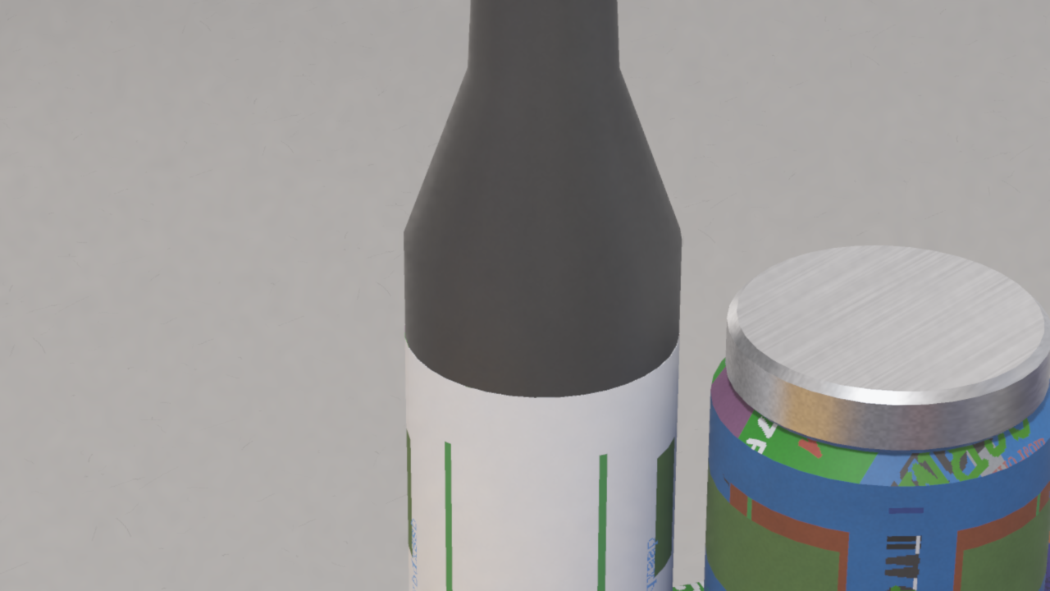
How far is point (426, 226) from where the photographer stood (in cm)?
68.9

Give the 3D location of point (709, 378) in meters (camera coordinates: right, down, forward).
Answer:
(0.151, 0.068, 2.661)

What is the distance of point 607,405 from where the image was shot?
27.26 inches

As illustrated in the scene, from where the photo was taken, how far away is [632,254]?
68.2cm

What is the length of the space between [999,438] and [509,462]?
0.10 metres

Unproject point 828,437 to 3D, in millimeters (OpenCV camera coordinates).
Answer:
(64, 30, 688)

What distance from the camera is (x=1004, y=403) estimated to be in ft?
2.26

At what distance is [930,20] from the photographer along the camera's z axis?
3310 millimetres

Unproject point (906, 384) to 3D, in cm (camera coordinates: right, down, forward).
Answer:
(8.0, 1.9, 68.3)

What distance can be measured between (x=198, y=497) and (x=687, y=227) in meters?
0.60

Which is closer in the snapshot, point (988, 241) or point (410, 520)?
point (410, 520)

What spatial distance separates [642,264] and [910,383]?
6.1 centimetres

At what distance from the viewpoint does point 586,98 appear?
0.67 metres

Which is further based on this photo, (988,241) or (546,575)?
(988,241)

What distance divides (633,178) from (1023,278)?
2173 millimetres

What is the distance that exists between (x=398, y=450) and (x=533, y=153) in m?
1.90

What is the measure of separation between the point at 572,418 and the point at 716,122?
95.17 inches

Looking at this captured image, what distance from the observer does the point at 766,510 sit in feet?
2.30

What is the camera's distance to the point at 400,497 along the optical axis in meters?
2.50

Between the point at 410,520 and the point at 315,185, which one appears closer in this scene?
the point at 410,520

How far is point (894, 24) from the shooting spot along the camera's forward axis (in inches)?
130.01
